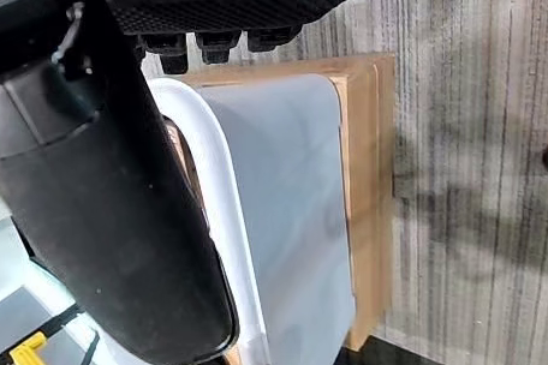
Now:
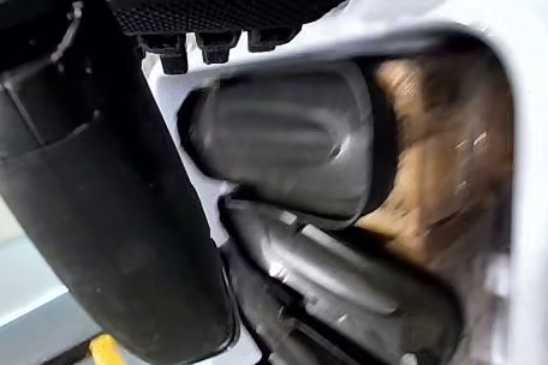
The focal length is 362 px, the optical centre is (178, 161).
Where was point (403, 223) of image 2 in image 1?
hidden
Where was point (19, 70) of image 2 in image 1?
on the gripper
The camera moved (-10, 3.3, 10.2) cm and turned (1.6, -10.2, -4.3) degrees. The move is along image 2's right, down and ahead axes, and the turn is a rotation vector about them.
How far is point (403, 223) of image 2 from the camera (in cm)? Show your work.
Match in image 1: hidden, so can't triangulate
Depth: about 31.4 cm
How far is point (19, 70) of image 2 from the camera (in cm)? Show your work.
Match in image 1: it moves with the camera, so can't triangulate
Depth: about 5.4 cm
